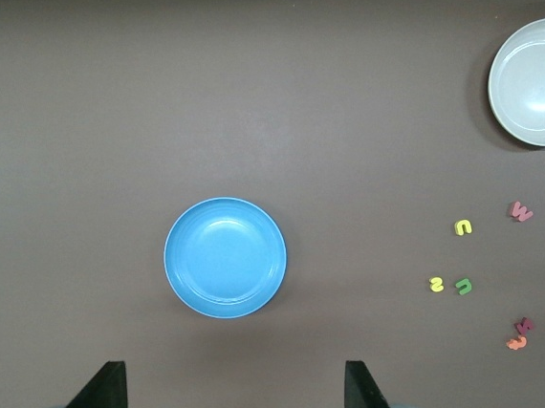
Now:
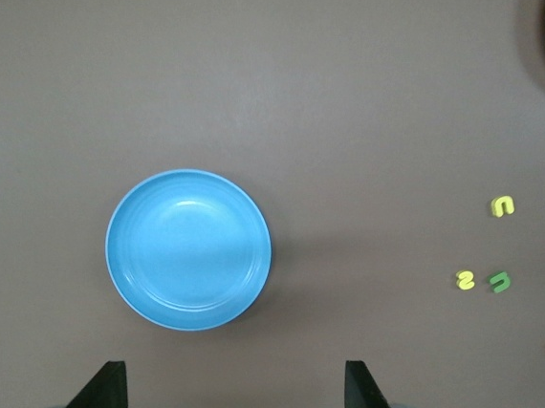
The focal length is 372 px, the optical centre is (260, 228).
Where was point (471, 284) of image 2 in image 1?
[441, 287]
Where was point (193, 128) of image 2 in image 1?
[230, 167]
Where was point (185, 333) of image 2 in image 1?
[219, 322]
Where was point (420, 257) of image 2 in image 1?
[400, 266]
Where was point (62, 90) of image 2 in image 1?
[137, 140]
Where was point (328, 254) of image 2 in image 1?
[329, 262]
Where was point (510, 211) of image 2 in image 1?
[468, 231]
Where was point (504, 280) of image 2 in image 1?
[467, 285]
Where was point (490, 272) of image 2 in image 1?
[456, 279]
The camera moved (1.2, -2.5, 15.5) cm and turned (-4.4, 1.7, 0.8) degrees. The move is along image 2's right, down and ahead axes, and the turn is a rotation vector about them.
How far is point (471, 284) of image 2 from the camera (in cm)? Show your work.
Same point in image 1: (441, 287)
Lens distortion: small
Corrected for the turn = (441, 287) rotated by (4.4, -1.7, -0.8) degrees = (427, 255)
Disparity in x = 427 − 471 = -44 px
Pixels from centre = 427 − 260 = 167 px
Depth = (focal length × move right − pixels from centre × move ahead) / disparity = (372 × 1.2 − 167 × 15.5) / (-44) = (446.4 − 2588.5) / (-44) = -2142.1 / (-44) = 48.7 cm
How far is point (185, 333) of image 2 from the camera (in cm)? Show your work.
Same point in image 1: (219, 322)
Lens distortion: small
Corrected for the turn = (219, 322) rotated by (4.4, -1.7, -0.8) degrees = (210, 293)
Disparity in y = 293 − 333 = -40 px
Pixels from centre = 293 − 228 = 65 px
Depth = (focal length × move down − pixels from centre × move ahead) / disparity = (372 × (-2.5) − 65 × 15.5) / (-40) = (-930 − 1007.5) / (-40) = -1937.5 / (-40) = 48.4 cm
